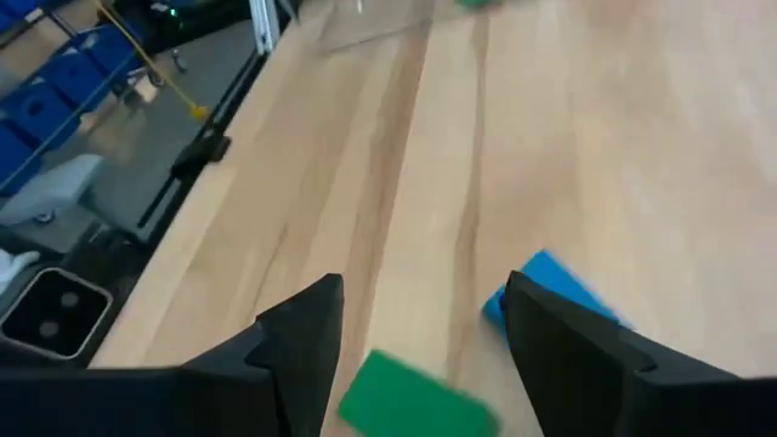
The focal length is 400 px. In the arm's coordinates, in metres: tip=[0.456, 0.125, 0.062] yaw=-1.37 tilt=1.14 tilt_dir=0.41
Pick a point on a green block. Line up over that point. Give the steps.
Green block: pixel (413, 395)
Spot straight below the gripper: (482, 365)
Error right in the image ≈ -0.023 m
Error up in the image ≈ -0.013 m
Image right, in the arm's axes = (cos(yaw), sin(yaw)) = (cos(-1.37), sin(-1.37)) = (0.199, -0.980)
Image up, in the arm's axes = (-sin(yaw), cos(yaw)) = (0.980, 0.199)
Move = error right × image right + error up × image up = -0.023 × (0.199, -0.980) + (-0.013) × (0.980, 0.199) = (-0.017, 0.020) m
Goal = tip + move = (0.456, 0.125) + (-0.017, 0.020) = (0.439, 0.145) m
Length of the move = √((-0.017)² + 0.020²) = 0.026 m
Lined up before moving (within 0.02 m)? 0.026 ≥ 0.02, so no
